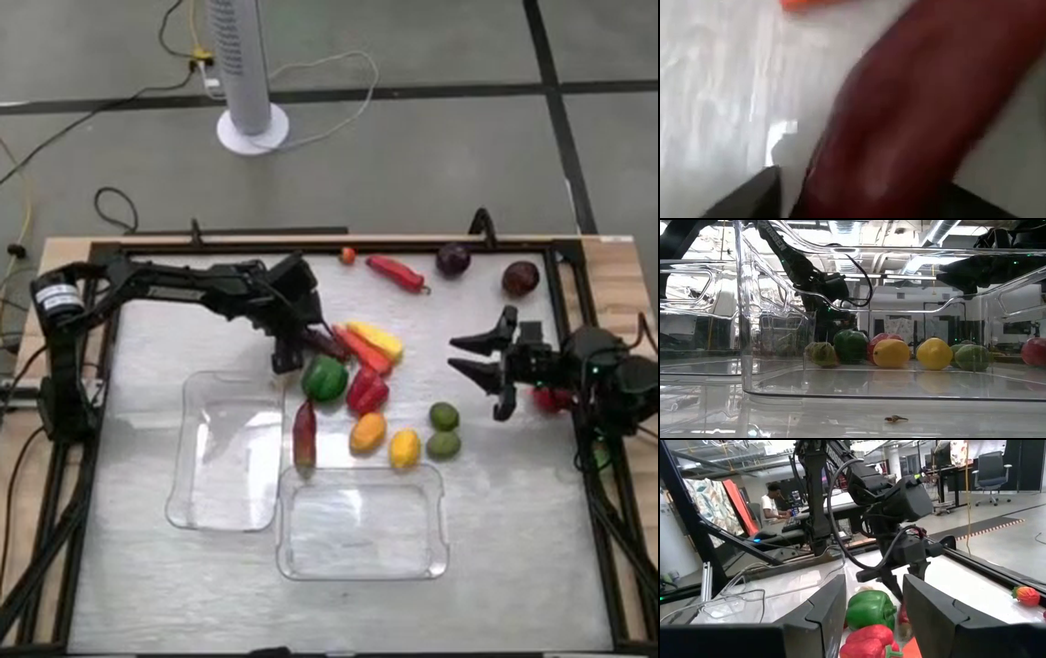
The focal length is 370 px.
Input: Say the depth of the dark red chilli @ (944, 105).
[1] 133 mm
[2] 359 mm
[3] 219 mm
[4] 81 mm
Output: 4
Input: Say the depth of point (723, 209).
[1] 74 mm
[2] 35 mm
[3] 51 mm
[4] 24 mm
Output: 1
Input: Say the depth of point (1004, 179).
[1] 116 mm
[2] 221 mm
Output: 1
